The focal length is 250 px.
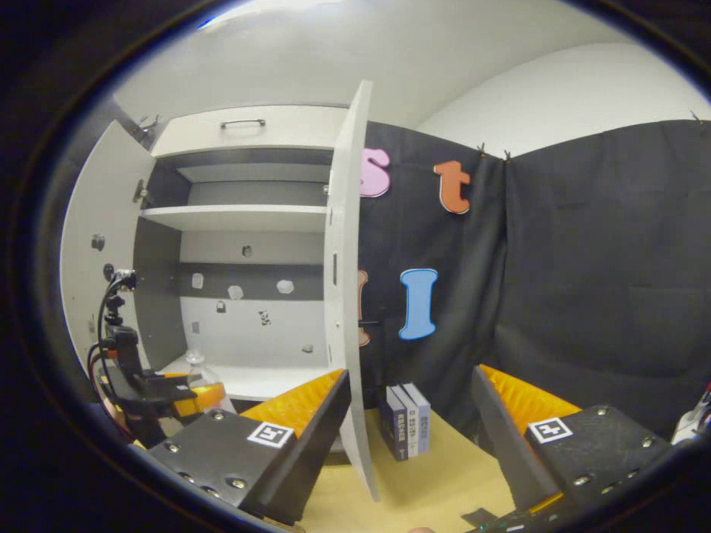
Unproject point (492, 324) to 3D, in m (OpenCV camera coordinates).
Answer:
(0.616, 0.307, 0.960)

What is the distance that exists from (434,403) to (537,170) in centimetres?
132.3

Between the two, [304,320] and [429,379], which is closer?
[304,320]

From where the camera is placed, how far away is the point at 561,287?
2.191 feet

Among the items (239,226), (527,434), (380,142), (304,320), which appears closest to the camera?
(527,434)

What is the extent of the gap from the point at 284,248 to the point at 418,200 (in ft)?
1.781

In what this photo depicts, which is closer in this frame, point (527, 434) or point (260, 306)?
point (527, 434)

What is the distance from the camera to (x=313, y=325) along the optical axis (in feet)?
2.368

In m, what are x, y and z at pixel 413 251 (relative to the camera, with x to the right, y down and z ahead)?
(0.214, -0.065, 0.892)

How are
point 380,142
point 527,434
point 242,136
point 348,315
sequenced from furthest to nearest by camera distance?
point 380,142 → point 242,136 → point 348,315 → point 527,434

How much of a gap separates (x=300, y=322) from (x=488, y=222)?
876mm

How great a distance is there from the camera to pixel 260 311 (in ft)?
2.257

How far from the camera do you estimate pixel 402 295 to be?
2.912 feet

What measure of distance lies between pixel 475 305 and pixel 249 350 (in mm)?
883

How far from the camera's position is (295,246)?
28.14 inches

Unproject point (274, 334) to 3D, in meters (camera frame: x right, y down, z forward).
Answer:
(-0.255, 0.228, 0.692)

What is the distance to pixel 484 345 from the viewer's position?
0.965 meters

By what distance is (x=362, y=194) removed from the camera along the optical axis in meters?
0.851

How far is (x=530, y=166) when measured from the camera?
2.654 ft

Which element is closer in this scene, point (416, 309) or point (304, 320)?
point (304, 320)

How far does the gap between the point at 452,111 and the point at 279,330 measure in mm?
2220

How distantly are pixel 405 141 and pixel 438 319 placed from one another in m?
0.870

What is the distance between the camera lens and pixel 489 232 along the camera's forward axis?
92.4cm
